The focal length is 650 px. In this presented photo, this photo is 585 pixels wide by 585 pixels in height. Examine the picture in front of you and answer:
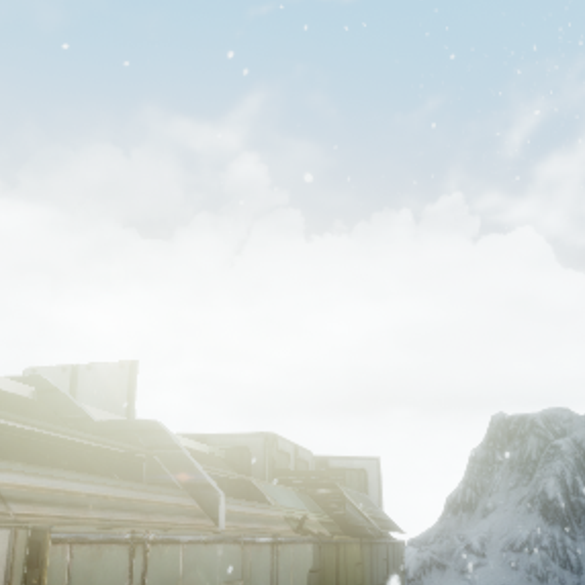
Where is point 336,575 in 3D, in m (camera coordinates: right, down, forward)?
(0.70, 5.00, 11.23)

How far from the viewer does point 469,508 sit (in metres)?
38.0

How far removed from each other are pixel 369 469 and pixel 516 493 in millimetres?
21137

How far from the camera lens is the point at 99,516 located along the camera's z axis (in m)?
5.03

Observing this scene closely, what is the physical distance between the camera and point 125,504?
568cm

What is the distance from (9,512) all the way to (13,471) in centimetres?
54

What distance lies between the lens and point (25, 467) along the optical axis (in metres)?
4.71

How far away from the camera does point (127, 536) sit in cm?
478

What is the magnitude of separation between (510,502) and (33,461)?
101ft

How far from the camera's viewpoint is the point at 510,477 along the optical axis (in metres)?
37.9

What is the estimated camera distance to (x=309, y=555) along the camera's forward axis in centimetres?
971

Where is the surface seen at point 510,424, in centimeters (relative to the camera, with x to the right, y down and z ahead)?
(1258, 813, 4037)

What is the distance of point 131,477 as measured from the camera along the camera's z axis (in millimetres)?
15031

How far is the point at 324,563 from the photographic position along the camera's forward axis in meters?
10.5

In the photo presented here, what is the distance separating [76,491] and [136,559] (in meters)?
0.74

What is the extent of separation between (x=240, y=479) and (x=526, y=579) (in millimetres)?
25070

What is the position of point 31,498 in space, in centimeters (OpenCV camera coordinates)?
(-189, 150, 440)
